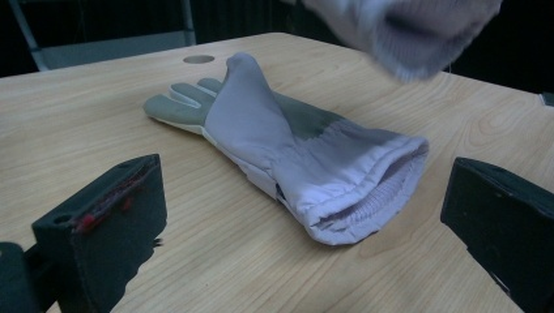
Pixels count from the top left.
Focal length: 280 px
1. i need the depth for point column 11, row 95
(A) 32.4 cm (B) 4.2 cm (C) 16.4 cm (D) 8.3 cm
A
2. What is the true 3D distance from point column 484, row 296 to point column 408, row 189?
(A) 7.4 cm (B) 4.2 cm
A
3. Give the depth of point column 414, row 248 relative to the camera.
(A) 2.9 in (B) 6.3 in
B
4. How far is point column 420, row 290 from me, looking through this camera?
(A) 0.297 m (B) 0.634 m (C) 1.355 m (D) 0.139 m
D
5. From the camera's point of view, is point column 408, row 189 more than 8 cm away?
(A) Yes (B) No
A
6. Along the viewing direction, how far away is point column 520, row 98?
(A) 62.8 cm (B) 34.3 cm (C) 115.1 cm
B
